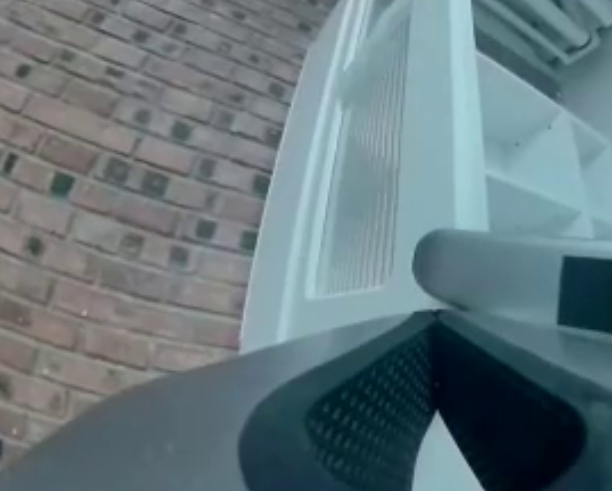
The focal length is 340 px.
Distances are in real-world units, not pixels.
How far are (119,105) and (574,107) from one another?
175.6 centimetres

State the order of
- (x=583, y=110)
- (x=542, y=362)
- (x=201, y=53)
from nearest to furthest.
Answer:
1. (x=542, y=362)
2. (x=201, y=53)
3. (x=583, y=110)

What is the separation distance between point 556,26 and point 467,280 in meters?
1.523

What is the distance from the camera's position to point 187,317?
0.656 metres

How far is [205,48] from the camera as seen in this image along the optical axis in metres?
0.732

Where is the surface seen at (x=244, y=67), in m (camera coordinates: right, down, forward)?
(-0.165, -0.403, 0.759)

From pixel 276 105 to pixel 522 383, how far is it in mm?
795

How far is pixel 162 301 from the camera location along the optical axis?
25.45 inches

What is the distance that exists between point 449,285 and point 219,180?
2.139ft

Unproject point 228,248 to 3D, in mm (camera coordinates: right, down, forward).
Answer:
(-147, 8, 698)

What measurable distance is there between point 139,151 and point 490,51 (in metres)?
1.330

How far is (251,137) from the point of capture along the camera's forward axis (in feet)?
2.442

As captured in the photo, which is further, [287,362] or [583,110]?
[583,110]

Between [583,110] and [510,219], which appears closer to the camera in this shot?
[510,219]

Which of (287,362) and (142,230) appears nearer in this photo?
(287,362)

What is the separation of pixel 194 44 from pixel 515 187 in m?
0.777

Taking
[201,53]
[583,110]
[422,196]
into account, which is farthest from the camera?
[583,110]

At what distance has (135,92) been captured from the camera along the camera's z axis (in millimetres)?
670

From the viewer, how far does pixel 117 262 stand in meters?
0.628

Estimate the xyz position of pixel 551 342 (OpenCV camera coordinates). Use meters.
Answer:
(0.063, 0.030, 0.079)

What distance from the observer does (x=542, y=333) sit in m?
0.086

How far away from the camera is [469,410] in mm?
95

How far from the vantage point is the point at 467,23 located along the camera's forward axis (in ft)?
0.513
